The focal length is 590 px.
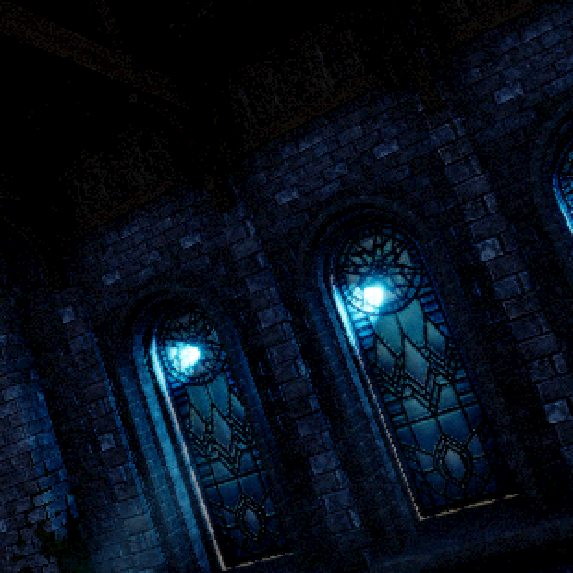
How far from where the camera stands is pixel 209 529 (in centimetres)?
885

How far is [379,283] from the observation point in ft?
25.3

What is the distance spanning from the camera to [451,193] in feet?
22.6

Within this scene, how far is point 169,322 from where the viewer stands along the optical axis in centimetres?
899

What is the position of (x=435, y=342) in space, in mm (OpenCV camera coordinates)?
(1906, 687, 7460)

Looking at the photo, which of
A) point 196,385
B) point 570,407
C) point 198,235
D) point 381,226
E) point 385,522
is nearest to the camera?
point 570,407

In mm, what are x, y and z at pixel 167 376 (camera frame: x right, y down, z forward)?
(-1726, 1282, 9052)

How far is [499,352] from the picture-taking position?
22.3 ft

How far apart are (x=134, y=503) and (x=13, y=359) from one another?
2.77 meters

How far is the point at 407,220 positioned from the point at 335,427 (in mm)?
2781

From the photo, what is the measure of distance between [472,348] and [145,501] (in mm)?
5162

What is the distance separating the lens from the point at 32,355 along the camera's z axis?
9.52 m

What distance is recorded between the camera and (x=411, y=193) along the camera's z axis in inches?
278

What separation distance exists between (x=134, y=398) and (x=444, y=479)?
4325mm

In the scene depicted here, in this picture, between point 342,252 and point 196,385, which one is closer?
point 342,252

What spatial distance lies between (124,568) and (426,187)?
22.5 ft

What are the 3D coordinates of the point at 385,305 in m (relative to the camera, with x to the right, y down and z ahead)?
(1.31, 0.23, 7.68)

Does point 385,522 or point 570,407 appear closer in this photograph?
point 570,407

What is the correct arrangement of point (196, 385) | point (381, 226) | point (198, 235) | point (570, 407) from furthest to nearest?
point (196, 385) > point (198, 235) > point (381, 226) > point (570, 407)

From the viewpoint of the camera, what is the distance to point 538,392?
6.59 meters

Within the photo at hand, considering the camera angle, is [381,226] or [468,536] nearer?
[468,536]

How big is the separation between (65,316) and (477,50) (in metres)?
6.87

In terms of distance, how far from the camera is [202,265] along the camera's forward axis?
325 inches
